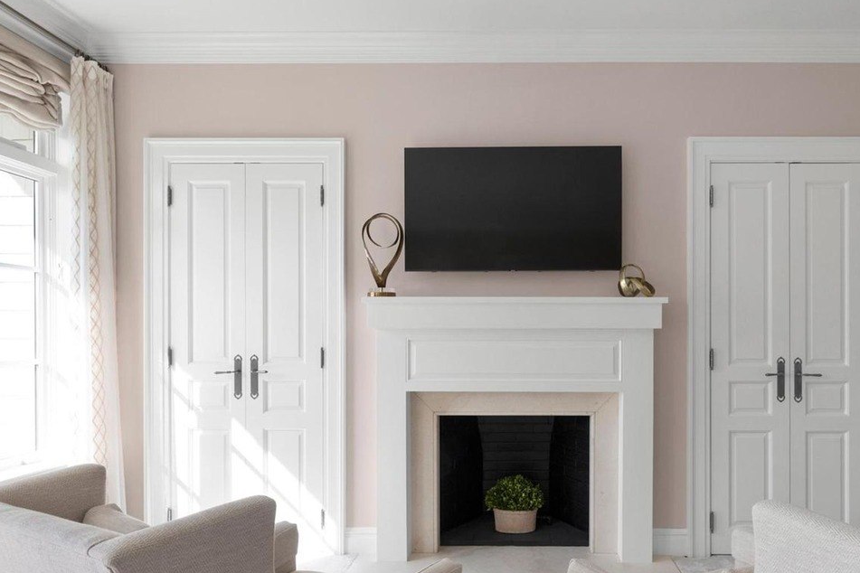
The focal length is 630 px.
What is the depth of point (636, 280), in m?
3.27
